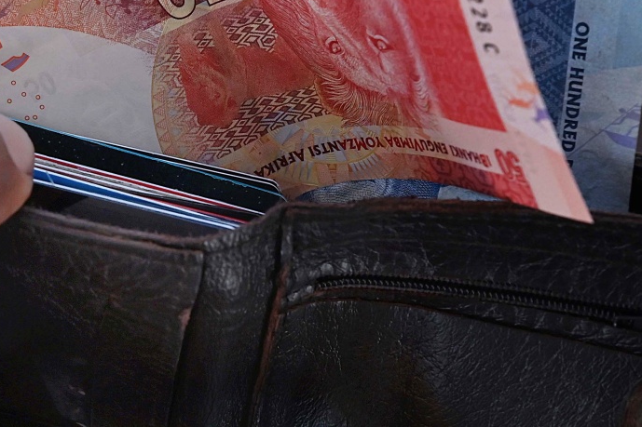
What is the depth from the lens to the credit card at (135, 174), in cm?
30.2
